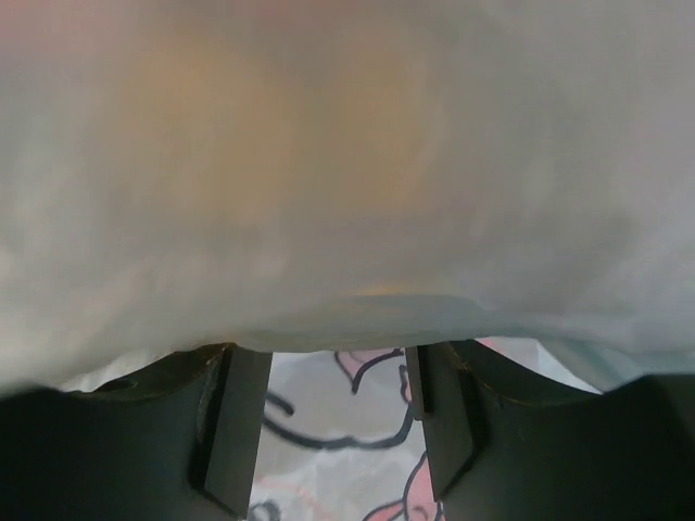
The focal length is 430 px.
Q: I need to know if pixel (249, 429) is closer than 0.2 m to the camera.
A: Yes.
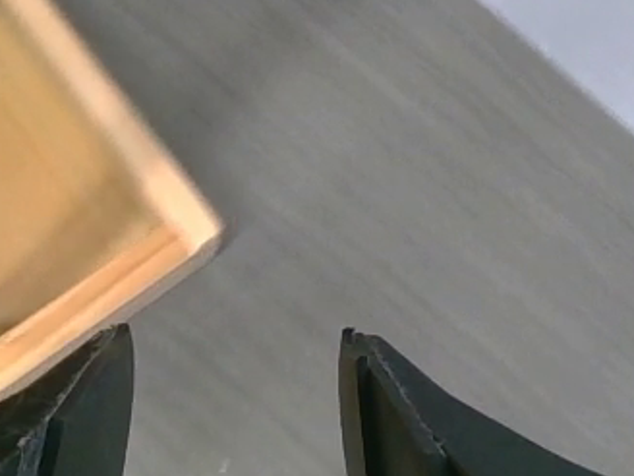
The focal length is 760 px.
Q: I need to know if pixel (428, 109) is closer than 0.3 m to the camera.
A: No.
